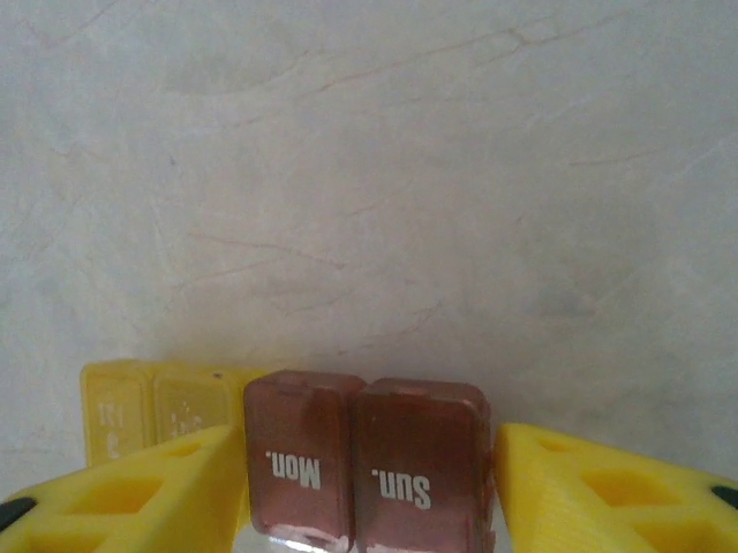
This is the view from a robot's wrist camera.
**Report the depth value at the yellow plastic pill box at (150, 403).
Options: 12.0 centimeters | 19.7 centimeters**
12.0 centimeters

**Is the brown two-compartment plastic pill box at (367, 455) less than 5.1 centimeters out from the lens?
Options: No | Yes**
No

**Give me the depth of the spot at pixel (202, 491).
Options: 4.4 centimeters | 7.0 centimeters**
7.0 centimeters

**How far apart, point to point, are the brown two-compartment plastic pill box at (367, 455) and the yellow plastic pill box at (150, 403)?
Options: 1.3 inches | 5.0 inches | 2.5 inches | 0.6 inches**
2.5 inches

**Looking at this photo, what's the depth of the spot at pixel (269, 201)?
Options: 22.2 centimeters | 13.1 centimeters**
13.1 centimeters

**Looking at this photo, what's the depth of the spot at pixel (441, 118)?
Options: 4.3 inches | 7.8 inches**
4.3 inches

